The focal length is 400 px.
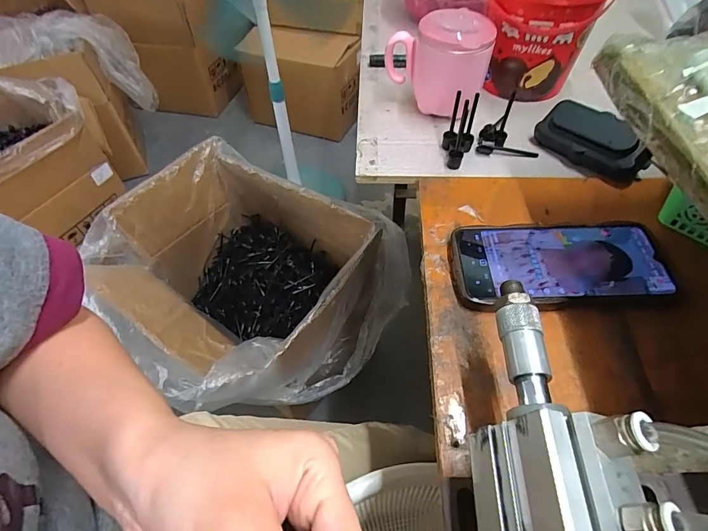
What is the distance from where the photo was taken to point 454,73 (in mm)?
413

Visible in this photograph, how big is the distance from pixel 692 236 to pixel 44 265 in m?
0.480

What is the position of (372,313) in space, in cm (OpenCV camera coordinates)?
(3.3, 8.9, 73.0)

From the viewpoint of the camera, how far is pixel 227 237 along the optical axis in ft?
3.401

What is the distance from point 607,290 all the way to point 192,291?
94.1 cm

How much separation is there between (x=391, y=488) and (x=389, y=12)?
64.4 cm

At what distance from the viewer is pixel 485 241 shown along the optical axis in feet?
1.101

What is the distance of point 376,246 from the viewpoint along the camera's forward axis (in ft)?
2.328

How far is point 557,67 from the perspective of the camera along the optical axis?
0.442 m

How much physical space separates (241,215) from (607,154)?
2.784ft

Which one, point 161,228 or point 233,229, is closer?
point 161,228

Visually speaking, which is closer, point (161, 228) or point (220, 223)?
point (161, 228)

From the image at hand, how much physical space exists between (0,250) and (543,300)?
347mm

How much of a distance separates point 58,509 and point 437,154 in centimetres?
42.5

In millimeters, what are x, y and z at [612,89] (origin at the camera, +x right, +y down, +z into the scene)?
(174, -119, 268)

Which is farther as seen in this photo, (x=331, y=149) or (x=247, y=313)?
(x=331, y=149)

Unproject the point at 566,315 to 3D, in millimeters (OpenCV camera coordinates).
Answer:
(160, 38, 299)

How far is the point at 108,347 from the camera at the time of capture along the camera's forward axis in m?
0.246

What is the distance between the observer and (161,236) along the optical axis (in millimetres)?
891

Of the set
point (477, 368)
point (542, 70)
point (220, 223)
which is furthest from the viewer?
point (220, 223)

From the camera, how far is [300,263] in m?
0.948

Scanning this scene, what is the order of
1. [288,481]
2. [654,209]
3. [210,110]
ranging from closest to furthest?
[288,481]
[654,209]
[210,110]

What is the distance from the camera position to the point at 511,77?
0.467m
